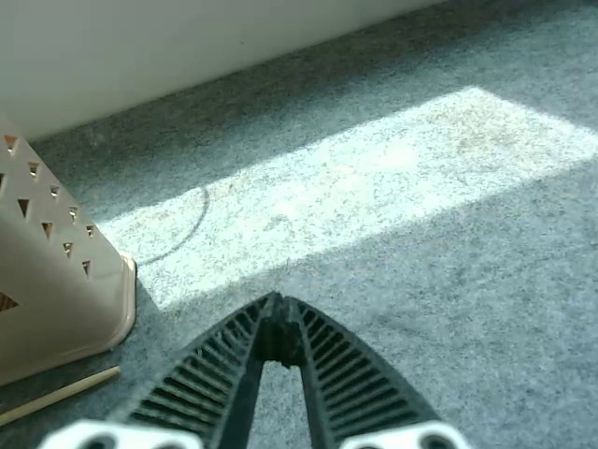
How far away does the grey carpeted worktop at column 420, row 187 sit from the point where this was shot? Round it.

about 28 centimetres

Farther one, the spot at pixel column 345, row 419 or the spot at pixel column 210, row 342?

the spot at pixel column 210, row 342

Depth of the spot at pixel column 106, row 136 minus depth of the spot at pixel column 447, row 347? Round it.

about 18 centimetres

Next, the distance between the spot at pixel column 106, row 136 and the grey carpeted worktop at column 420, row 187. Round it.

about 29 centimetres

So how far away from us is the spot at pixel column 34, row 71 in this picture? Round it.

about 37 centimetres

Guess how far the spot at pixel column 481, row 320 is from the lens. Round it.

about 22 centimetres

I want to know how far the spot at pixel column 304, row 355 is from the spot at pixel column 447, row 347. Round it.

about 13 centimetres

